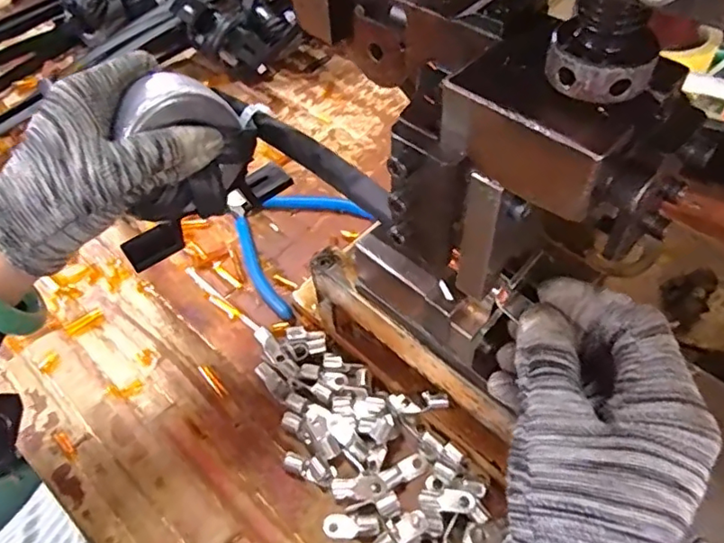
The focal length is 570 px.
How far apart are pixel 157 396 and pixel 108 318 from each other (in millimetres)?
82

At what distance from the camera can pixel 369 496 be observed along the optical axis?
331 millimetres

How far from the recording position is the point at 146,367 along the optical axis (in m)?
0.398

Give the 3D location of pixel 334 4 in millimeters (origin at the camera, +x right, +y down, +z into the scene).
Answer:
(-12, -120, 246)

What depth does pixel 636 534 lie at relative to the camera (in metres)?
0.188

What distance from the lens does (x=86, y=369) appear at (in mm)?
400

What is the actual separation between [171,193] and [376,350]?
0.570 feet

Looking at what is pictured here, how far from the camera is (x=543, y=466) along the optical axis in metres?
0.202

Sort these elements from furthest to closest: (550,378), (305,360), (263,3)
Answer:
(263,3)
(305,360)
(550,378)

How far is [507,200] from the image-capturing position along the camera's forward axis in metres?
0.200

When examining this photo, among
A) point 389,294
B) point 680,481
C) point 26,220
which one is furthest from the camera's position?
point 389,294

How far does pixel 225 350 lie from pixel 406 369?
0.132 meters

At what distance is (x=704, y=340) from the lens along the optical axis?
374mm

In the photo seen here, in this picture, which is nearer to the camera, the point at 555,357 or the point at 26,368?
the point at 555,357

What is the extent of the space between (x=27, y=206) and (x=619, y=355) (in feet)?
0.831

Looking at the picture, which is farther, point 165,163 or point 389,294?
point 389,294

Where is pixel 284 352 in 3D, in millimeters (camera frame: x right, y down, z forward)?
(-55, 55, 397)

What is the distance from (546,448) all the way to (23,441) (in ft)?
1.089

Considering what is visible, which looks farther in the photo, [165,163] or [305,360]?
[305,360]

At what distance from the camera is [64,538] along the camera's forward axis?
432mm

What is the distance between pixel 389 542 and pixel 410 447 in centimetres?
5.8

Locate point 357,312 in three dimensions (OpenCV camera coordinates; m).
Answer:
(-0.003, 0.023, 0.335)

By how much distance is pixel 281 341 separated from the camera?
40.1 centimetres
